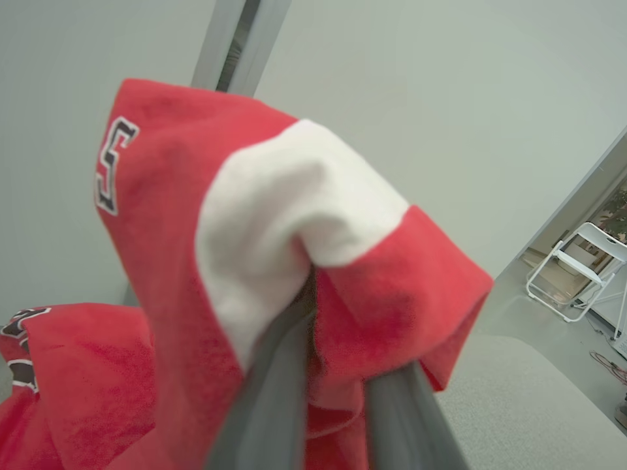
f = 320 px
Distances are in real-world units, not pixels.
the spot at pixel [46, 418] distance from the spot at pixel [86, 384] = 2.6 centimeters
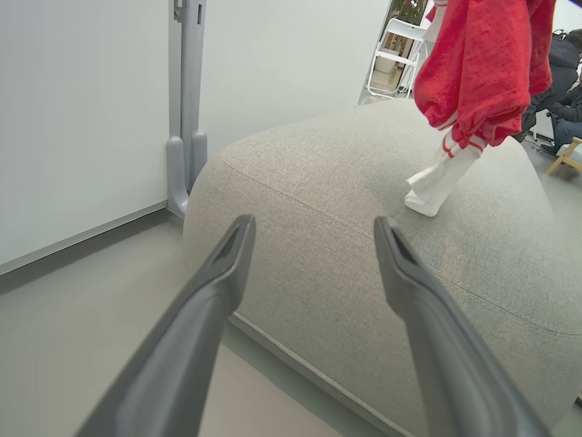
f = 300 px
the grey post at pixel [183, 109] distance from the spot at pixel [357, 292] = 55.4 centimeters
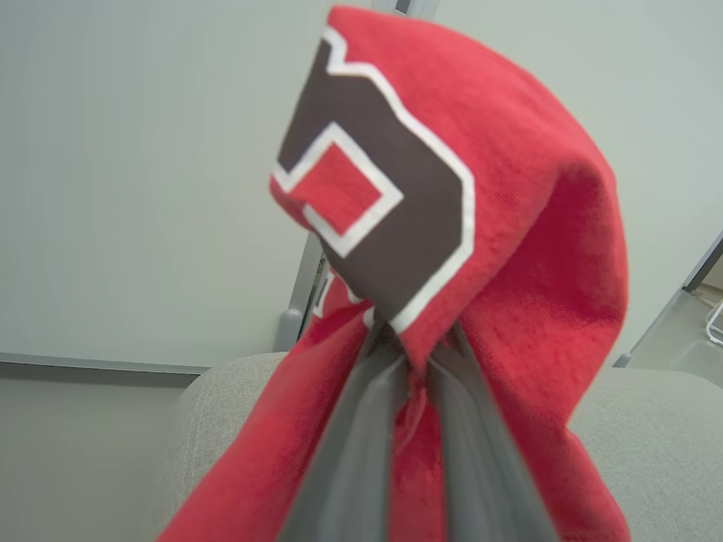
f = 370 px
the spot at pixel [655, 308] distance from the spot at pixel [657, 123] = 57.7 centimeters
